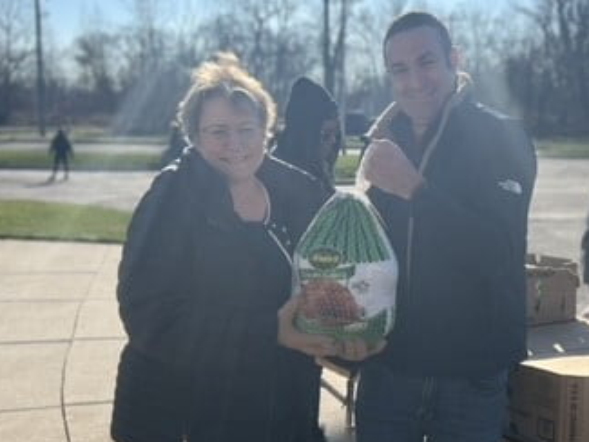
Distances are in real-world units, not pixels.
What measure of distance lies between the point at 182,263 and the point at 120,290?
0.21 meters

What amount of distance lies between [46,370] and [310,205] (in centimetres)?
411

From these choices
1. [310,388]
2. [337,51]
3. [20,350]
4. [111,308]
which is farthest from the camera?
[337,51]

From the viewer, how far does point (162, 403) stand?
2.35 m

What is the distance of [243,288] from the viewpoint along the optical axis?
2369mm

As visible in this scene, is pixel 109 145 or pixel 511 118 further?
pixel 109 145

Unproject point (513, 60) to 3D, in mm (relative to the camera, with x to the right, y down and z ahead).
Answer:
(18158, -13235, 74878)

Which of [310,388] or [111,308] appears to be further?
[111,308]

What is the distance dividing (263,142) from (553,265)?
2088 millimetres

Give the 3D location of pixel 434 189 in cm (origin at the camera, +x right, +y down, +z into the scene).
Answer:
(37, -8, 236)

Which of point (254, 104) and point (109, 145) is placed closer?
point (254, 104)

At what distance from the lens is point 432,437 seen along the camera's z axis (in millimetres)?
2457

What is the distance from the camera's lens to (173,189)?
2.34 meters

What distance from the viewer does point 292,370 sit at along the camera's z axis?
262cm

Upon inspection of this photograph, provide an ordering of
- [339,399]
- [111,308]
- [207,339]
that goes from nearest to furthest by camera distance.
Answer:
[207,339]
[339,399]
[111,308]

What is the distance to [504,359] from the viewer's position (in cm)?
239

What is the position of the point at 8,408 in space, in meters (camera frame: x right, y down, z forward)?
(-1.72, 1.13, 5.45)

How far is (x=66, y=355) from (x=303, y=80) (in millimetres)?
3287

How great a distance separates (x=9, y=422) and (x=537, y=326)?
3.08m

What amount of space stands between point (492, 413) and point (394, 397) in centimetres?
28

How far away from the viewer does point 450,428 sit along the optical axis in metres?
2.42

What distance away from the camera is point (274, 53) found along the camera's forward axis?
62.1m

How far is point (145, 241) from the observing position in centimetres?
231
